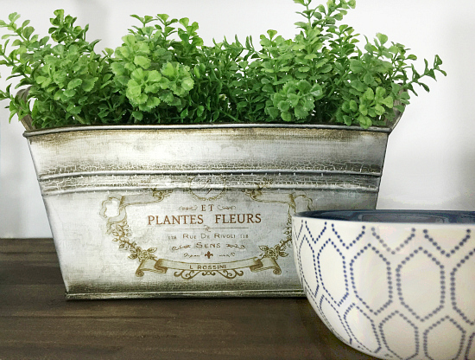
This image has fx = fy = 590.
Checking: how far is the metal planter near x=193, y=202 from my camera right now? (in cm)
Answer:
around 43.2 cm
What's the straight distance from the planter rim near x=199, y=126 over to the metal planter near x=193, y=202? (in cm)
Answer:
around 5.6 cm
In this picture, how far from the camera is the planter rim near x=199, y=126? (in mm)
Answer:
around 424 mm
